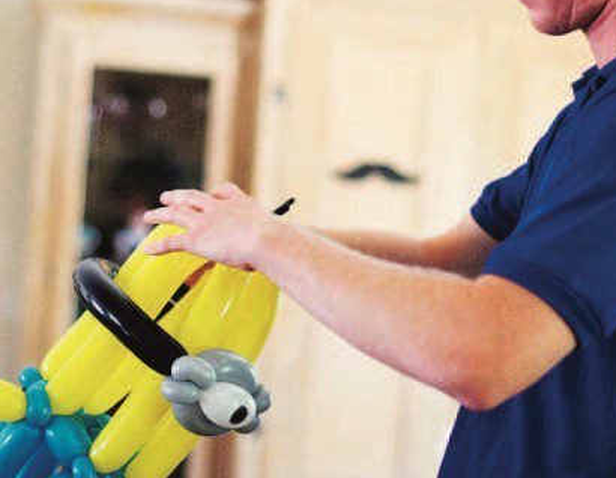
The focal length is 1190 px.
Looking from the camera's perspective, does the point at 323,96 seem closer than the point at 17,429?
No

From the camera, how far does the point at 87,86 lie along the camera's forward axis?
3205mm

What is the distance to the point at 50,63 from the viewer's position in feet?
10.5

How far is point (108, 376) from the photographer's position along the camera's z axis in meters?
1.15

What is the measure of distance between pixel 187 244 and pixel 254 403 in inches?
7.0

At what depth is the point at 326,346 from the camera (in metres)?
3.12

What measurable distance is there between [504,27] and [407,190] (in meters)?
0.51

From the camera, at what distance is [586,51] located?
3.21 metres

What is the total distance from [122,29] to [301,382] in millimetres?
1066

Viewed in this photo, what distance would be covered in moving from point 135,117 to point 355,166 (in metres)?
0.64

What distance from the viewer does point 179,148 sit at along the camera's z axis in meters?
3.32

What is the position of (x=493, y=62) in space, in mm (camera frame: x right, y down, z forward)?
(499, -475, 3179)

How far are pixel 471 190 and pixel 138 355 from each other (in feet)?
7.15

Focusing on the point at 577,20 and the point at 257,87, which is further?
the point at 257,87

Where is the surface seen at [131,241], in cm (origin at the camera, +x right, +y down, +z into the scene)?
(-49, 1, 329)

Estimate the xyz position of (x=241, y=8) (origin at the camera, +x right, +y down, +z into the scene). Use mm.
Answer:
(-182, -626, 3206)

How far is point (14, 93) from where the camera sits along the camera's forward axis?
141 inches

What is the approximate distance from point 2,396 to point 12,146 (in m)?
2.56

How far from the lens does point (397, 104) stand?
10.3ft

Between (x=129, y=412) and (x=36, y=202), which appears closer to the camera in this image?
(x=129, y=412)

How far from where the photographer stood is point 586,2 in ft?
3.45
